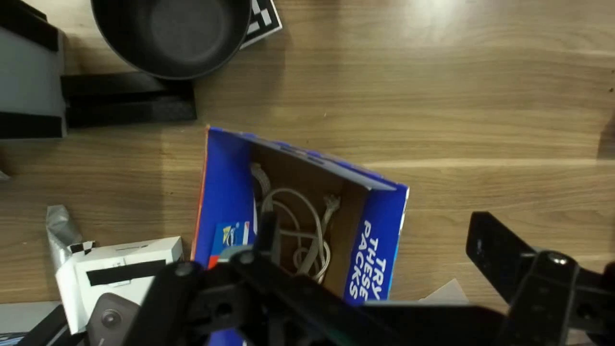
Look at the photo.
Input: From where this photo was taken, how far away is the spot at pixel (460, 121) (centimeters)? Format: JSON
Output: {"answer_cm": 53}
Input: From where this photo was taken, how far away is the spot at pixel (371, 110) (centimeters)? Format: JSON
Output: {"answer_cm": 51}
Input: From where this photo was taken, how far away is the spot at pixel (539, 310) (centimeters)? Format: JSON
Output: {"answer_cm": 8}
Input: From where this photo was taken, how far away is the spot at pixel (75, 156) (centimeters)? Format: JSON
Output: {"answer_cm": 46}
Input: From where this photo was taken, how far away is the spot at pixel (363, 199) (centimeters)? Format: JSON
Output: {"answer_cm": 37}
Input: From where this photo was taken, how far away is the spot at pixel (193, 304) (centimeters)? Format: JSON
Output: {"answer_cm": 10}
